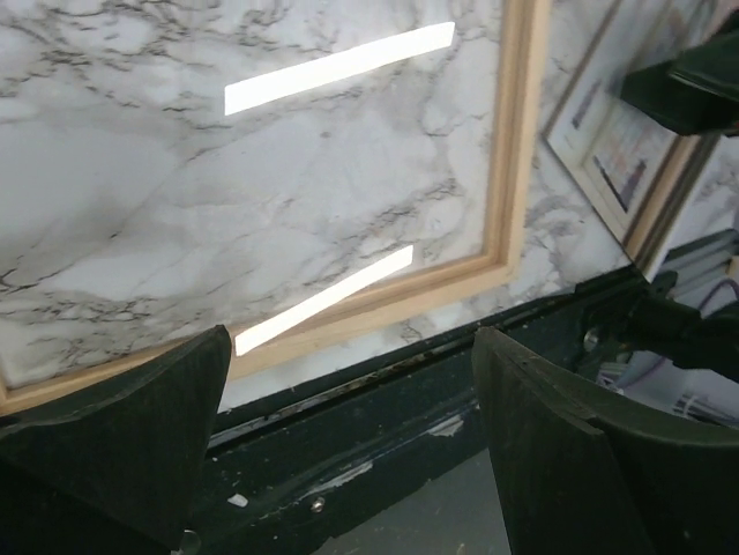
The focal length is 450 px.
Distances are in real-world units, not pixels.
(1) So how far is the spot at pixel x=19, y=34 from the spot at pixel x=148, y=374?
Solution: ~14.7 cm
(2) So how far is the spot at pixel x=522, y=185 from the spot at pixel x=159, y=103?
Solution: ~23.5 cm
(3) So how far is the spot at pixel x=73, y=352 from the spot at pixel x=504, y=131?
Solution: ~28.6 cm
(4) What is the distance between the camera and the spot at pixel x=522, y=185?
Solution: I'd estimate 32.0 cm.
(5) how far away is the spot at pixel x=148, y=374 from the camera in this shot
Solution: Close to 10.1 cm.
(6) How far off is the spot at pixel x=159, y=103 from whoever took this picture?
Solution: The spot at pixel x=159, y=103 sits about 19.3 cm away.
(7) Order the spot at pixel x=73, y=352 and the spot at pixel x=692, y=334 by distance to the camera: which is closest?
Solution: The spot at pixel x=73, y=352, I think.
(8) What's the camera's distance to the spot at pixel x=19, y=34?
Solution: Close to 16.2 cm.
